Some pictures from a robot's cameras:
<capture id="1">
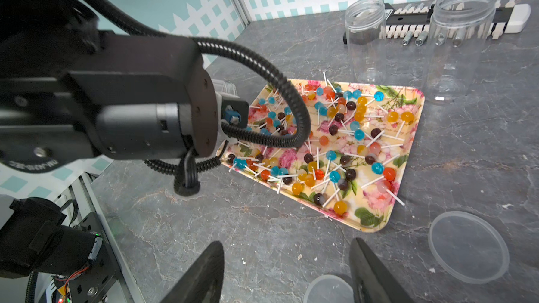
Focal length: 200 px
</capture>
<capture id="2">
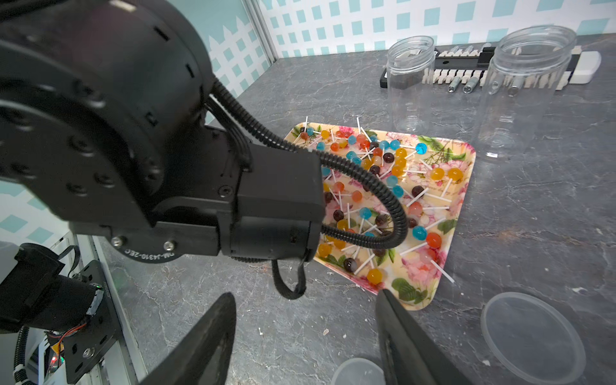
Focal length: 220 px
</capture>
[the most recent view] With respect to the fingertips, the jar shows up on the right side of the frame.
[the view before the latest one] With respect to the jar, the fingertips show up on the left side of the frame.
